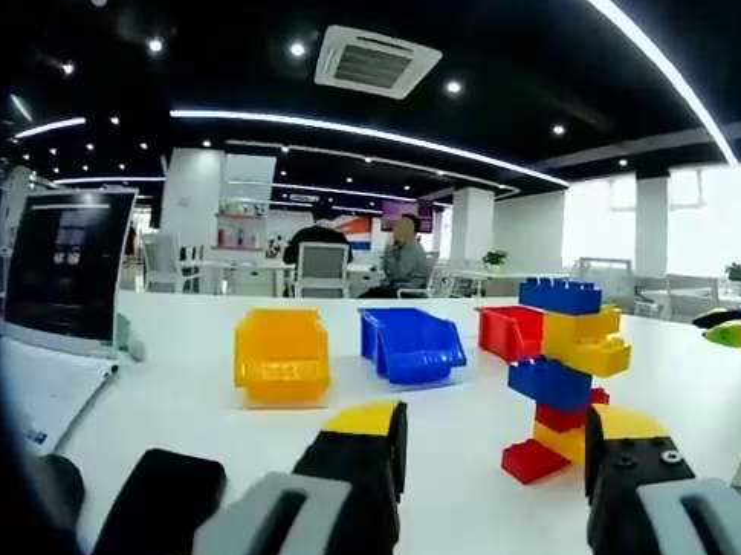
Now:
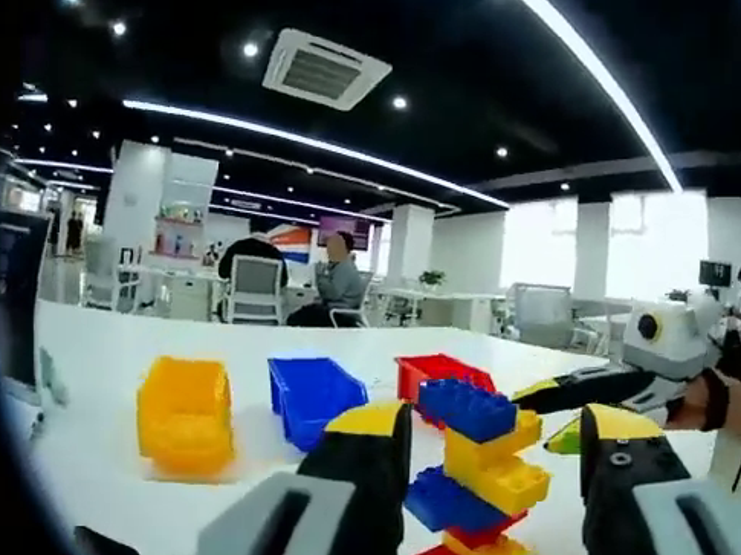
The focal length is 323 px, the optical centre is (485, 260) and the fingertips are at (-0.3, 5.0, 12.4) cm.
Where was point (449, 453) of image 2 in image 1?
[546, 336]
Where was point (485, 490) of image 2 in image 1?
[576, 360]
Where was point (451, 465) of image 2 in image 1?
[548, 347]
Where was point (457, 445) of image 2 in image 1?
[554, 325]
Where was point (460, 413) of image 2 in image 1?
[558, 294]
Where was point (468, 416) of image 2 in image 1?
[566, 294]
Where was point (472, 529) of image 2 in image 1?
[566, 406]
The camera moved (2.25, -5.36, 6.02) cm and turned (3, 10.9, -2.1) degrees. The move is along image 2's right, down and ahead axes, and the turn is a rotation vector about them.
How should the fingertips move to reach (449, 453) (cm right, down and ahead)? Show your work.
In image 1: (546, 336)
Lens distortion: too large to triangulate
Depth by eye ≈ 18.0 cm
Right of the camera ≈ -2.3 cm
Down from the camera ≈ 12.4 cm
From the fingertips = (right, down, depth) - fingertips = (-2.3, 12.4, 18.0) - (-0.3, 5.0, 12.4) = (-2.0, 7.4, 5.6) cm
If I closed now, would that point be between the fingertips? no
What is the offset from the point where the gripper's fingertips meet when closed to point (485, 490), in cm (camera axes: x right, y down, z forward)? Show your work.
In image 1: (576, 360)
Lens distortion: too large to triangulate
Depth by eye ≈ 15.6 cm
Right of the camera ≈ -0.1 cm
Down from the camera ≈ 13.6 cm
From the fingertips = (right, down, depth) - fingertips = (-0.1, 13.6, 15.6) - (-0.3, 5.0, 12.4) = (0.2, 8.6, 3.2) cm
If I closed now, would that point be between the fingertips? no
